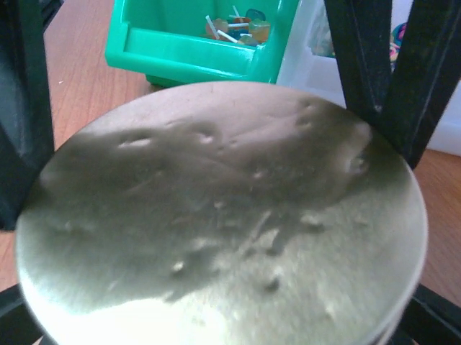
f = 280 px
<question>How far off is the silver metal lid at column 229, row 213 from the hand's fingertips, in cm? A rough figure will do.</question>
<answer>5</answer>
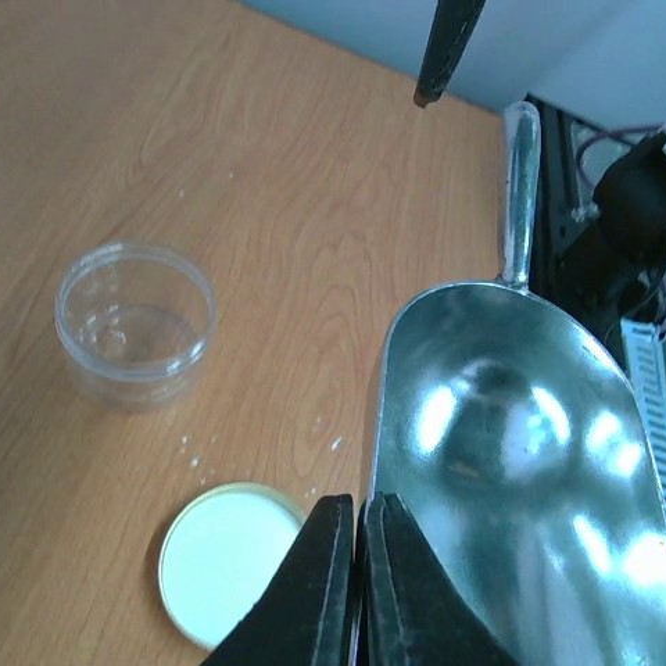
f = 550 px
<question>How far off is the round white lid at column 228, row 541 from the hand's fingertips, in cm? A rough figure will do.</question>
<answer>23</answer>
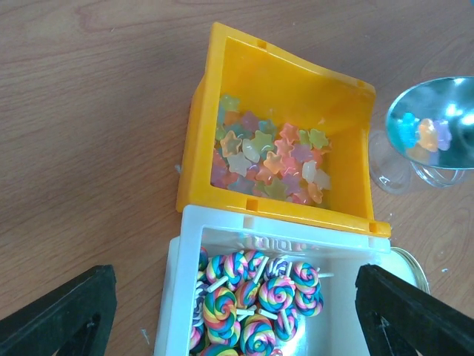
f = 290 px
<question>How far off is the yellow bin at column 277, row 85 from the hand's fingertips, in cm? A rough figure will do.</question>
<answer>17</answer>
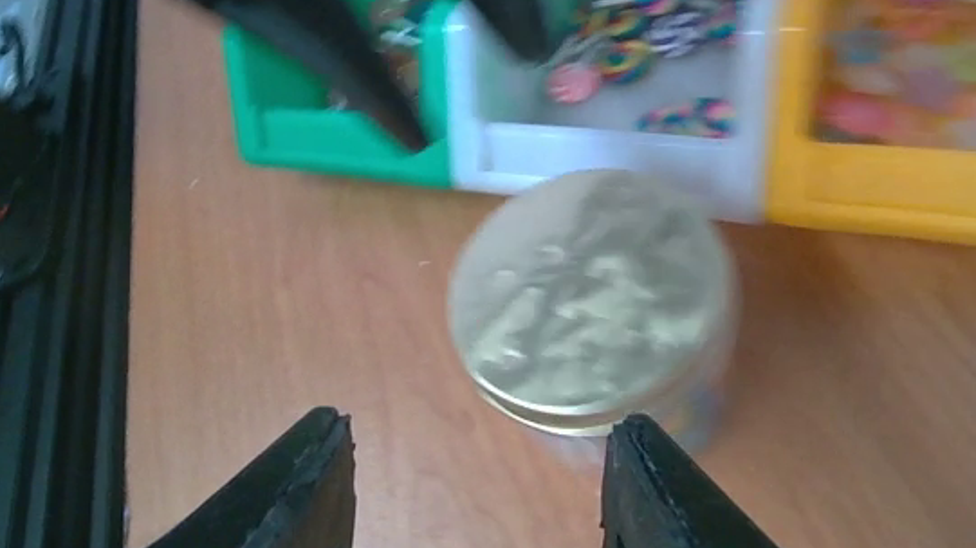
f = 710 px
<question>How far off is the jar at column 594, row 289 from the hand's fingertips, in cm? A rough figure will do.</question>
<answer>11</answer>
